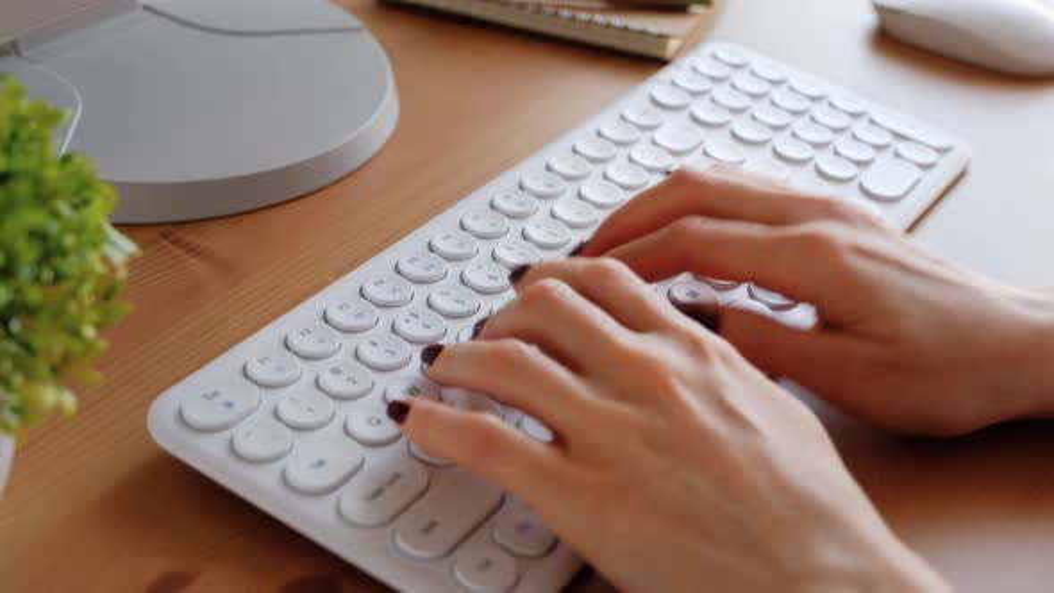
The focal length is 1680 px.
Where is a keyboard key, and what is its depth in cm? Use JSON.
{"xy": [445, 517], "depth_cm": 44.9}
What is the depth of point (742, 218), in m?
0.53
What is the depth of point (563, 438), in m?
0.45
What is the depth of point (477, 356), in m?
0.47
